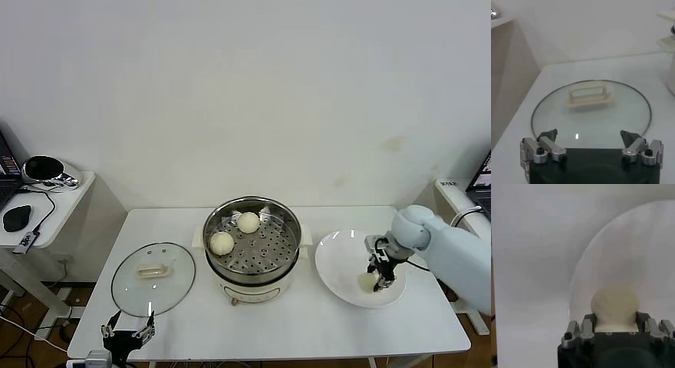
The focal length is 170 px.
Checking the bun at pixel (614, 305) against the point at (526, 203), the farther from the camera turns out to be the point at (526, 203).
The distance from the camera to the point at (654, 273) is 24.1 cm.
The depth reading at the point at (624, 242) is 23.5 cm.
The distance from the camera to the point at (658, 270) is 24.0 cm.
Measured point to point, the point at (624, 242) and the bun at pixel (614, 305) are 9.2 cm apart.
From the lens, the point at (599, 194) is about 25.0 cm away.
